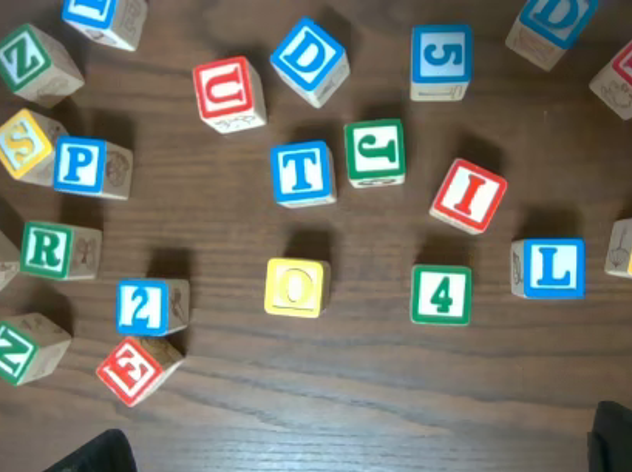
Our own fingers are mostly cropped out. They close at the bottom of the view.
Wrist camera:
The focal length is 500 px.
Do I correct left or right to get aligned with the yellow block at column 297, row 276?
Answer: left
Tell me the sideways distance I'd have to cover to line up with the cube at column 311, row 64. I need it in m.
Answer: left: 0.020 meters
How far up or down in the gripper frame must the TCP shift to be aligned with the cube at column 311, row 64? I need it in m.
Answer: up: 0.063 meters
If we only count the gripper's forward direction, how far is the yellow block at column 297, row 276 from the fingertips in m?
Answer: roughly 0.173 meters
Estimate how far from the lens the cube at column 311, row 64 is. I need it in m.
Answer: roughly 0.265 meters
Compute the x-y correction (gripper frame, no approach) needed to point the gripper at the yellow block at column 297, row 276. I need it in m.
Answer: left: 0.027 meters / down: 0.041 meters
